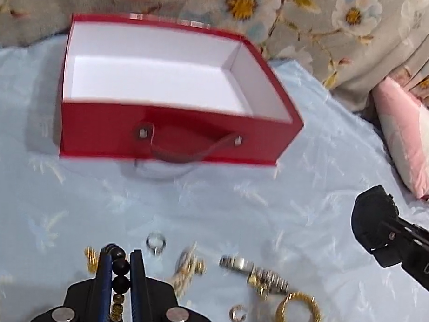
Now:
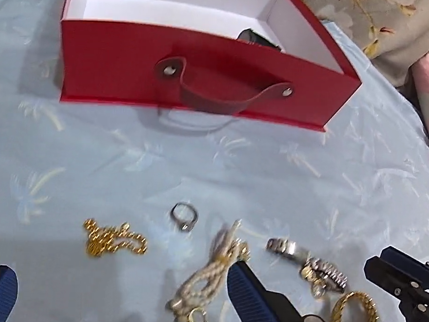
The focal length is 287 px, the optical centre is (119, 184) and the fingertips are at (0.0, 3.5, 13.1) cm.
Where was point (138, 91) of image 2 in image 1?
[120, 148]
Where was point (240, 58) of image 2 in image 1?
[199, 119]
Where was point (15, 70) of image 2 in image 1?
[20, 129]
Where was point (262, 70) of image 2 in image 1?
[217, 126]
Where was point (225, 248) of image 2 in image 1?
[185, 264]
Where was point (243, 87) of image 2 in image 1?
[203, 140]
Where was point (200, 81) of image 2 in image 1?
[167, 140]
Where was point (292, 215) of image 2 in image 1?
[243, 238]
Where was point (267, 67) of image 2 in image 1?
[220, 124]
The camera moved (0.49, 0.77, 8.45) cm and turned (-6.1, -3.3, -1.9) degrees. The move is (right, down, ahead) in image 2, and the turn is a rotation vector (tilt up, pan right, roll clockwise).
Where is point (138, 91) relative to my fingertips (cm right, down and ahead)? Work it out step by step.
In image 1: (120, 148)
Lens distortion: too large to triangulate
Depth by eye ~ 26.6 cm
Right of the camera ~ 1.8 cm
Down from the camera ~ -8.9 cm
From the fingertips = (right, down, depth) - fingertips = (1.8, -8.9, 26.6) - (0.0, 3.5, 13.1) = (1.8, -12.4, 13.5) cm
Between the fingers? no
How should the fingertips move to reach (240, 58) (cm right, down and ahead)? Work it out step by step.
In image 1: (199, 119)
Lens distortion: too large to triangulate
Depth by eye ~ 22.1 cm
Right of the camera ~ 10.7 cm
Down from the camera ~ -11.2 cm
From the fingertips = (right, down, depth) - fingertips = (10.7, -11.2, 22.1) - (0.0, 3.5, 13.1) = (10.7, -14.7, 9.0) cm
Between the fingers? no
